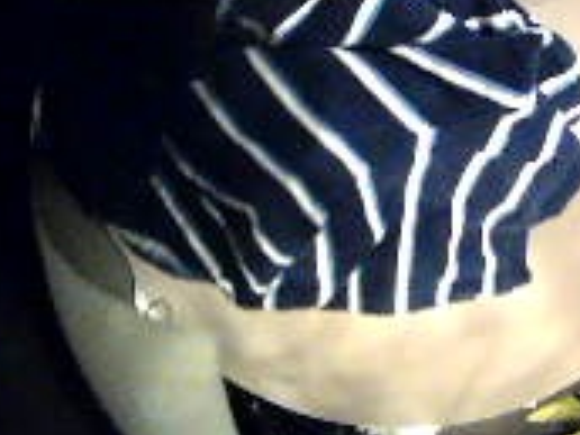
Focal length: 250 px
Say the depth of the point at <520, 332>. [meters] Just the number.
0.170
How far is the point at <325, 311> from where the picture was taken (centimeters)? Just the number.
21.9
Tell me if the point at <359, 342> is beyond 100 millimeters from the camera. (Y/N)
Y
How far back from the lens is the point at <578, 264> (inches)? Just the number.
4.7
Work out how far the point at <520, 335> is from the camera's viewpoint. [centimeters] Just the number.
17.2
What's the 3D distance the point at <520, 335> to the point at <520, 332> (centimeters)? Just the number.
0.6
